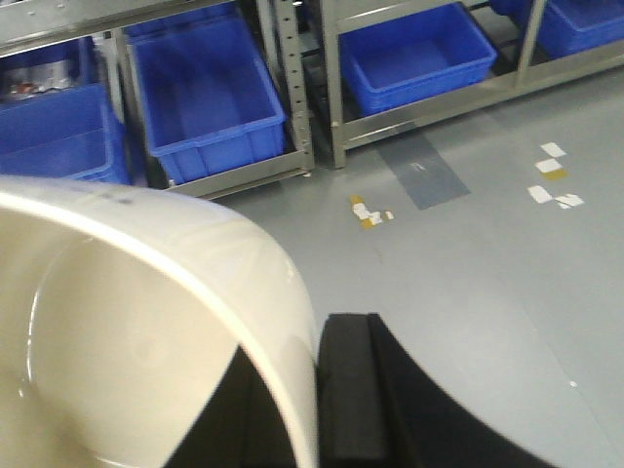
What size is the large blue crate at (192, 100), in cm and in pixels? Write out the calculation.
Physical size: about 35.3 cm
Endpoints: (143, 115), (270, 79)
Size in pixels = sqrt((270 - 143)^2 + (115 - 79)^2) = 132 px
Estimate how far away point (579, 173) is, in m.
1.442
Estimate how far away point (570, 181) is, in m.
1.426
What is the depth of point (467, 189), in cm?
145.9
